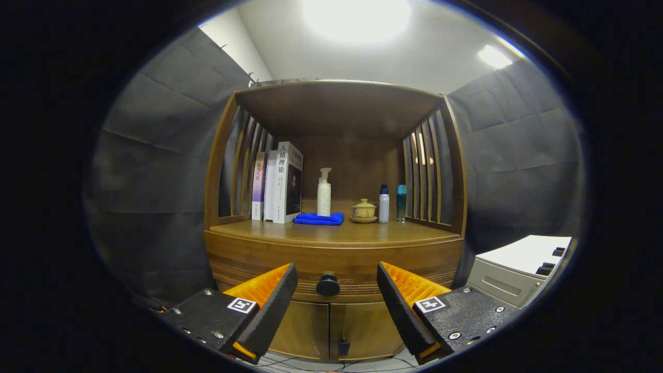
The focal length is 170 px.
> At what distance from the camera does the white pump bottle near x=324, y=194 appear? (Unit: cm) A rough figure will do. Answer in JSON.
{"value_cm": 53}
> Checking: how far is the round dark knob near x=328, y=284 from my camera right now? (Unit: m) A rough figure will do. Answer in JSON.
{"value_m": 0.21}
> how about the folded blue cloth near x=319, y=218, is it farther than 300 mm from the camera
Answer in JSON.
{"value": true}
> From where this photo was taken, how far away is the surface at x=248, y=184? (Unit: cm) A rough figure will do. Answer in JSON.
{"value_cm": 46}
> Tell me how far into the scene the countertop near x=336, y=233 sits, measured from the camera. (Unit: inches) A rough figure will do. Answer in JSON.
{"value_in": 14}
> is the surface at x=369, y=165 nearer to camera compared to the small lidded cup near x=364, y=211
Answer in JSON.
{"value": false}
